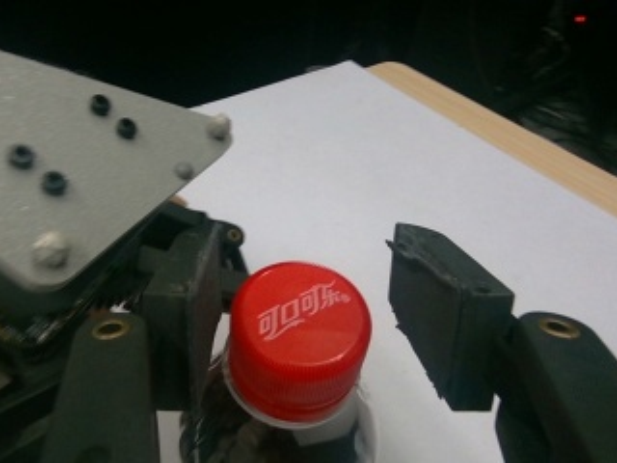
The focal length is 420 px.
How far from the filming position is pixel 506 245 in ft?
1.253

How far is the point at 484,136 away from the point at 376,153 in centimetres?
15.9

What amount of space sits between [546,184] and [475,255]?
144 mm

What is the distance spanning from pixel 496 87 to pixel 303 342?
1788mm

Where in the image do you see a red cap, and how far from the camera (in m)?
(299, 328), 0.089 m

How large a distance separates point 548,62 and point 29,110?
2092 millimetres

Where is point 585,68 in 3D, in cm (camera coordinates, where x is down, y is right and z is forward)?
(-60.7, 102.3, 165.1)

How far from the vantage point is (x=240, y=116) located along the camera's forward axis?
1.620 feet

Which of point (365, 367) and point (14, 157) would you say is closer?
point (14, 157)

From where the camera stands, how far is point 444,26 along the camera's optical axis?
1505mm

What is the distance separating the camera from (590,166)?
1.657 ft

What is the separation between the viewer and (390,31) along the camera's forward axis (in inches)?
60.43

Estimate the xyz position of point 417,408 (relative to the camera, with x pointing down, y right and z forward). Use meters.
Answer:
(0.113, 0.069, 0.275)

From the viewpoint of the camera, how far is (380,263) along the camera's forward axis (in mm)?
355

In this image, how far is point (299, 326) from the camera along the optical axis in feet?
0.293

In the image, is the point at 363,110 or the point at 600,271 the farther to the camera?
the point at 363,110

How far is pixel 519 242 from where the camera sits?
15.23 inches

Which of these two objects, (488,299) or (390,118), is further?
(390,118)
